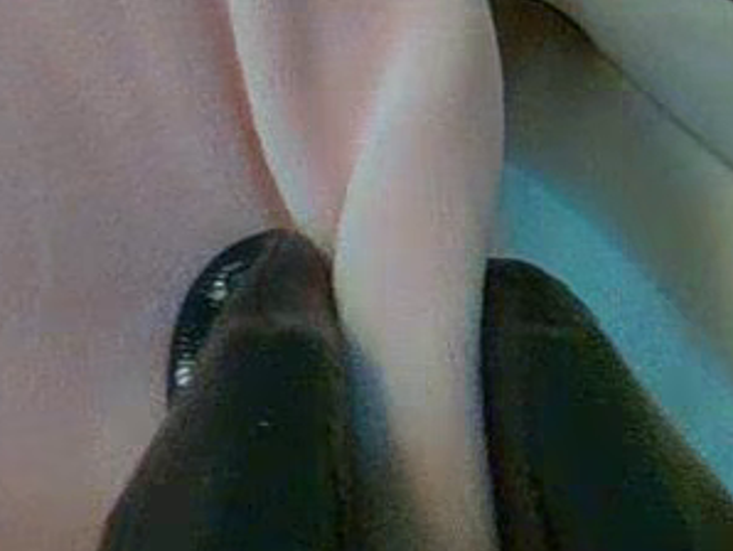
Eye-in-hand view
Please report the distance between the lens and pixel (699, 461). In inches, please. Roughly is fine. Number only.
3
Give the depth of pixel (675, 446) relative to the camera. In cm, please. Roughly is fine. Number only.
7
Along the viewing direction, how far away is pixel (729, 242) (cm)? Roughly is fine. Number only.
13
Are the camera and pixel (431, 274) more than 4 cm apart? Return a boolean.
True
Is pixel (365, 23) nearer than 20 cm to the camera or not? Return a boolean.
True
